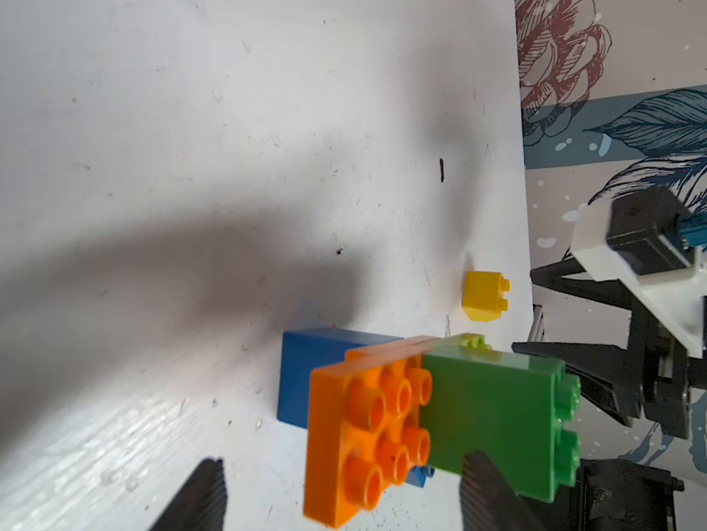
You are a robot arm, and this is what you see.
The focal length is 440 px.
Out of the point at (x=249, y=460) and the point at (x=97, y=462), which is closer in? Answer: the point at (x=97, y=462)
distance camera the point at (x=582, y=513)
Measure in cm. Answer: 45.5 cm
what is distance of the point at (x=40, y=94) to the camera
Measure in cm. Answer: 9.4 cm
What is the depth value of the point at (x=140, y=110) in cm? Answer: 11.5 cm
